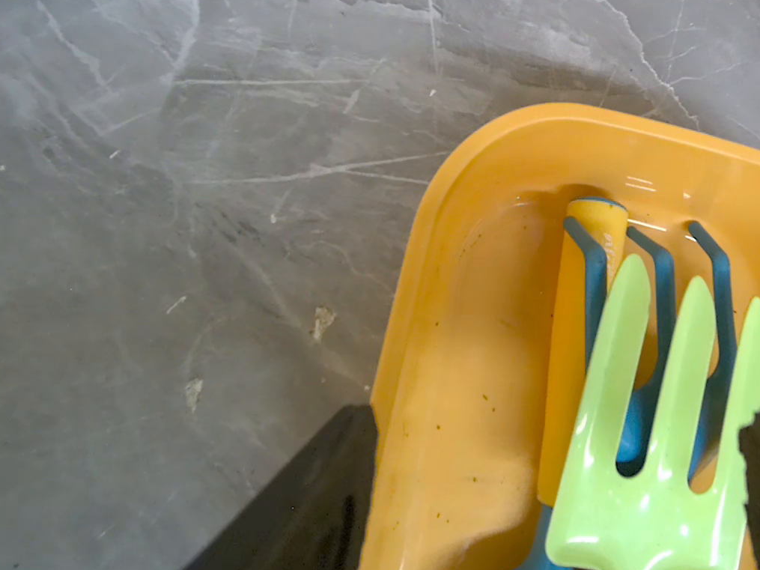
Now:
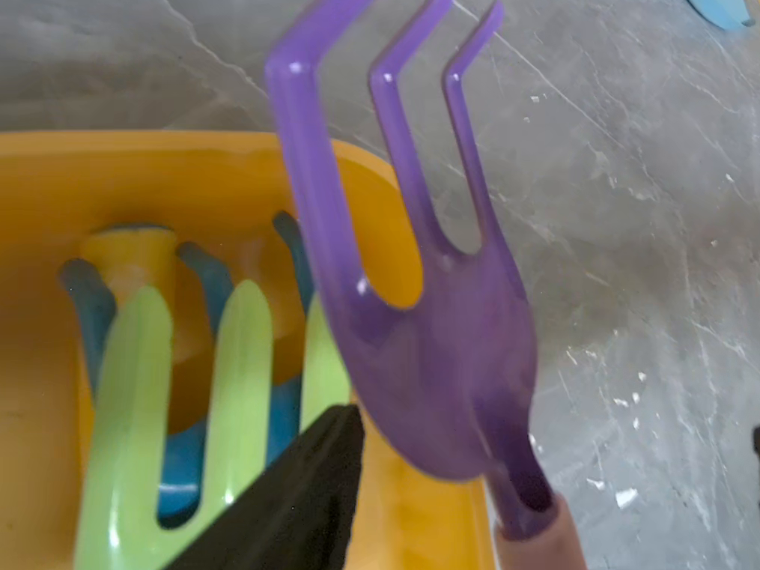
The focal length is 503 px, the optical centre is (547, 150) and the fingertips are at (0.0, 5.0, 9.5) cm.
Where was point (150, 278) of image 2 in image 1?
[617, 248]
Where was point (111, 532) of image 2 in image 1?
[585, 453]
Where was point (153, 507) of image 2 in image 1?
[616, 448]
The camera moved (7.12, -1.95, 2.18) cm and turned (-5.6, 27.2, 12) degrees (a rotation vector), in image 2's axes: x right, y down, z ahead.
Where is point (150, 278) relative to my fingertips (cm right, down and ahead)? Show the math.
Match in image 1: (617, 248)
Lens distortion: small
With the camera's turn undone = (617, 248) rotated by (5.6, -27.2, -12) degrees = (388, 209)
Parallax in x = 388 − 150 = 238 px
Pixels from centre = 388 − 547 = -159 px
Depth = (focal length × move right − pixels from centre × move ahead) / parallax = (503 × 7.12 − (-159) × 2.18) / 238 = (3581.36 − (-346.62)) / 238 = 3927.98 / 238 = 16.5 cm
Right of the camera ≈ -13.1 cm
Down from the camera ≈ 3.9 cm
From the fingertips = (right, down, depth) − fingertips = (-13.1, 3.9, 16.5) − (0.0, 5.0, 9.5) = (-13.1, -1.1, 7.0) cm
Between the fingers? no
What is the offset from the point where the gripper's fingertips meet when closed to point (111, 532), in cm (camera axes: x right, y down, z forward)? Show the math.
Match in image 1: (585, 453)
Lens distortion: small
With the camera's turn undone = (585, 453) rotated by (5.6, -27.2, -12) degrees = (401, 413)
Parallax in x = 401 − 111 = 290 px
Pixels from centre = 401 − 547 = -146 px
Depth = (focal length × move right − pixels from centre × move ahead) / parallax = (503 × 7.12 − (-146) × 2.18) / 290 = (3581.36 − (-318.28)) / 290 = 3899.64 / 290 = 13.4 cm
Right of the camera ≈ -11.7 cm
Down from the camera ≈ 9.6 cm
From the fingertips = (right, down, depth) − fingertips = (-11.7, 9.6, 13.4) − (0.0, 5.0, 9.5) = (-11.7, 4.6, 3.9) cm
Between the fingers? no
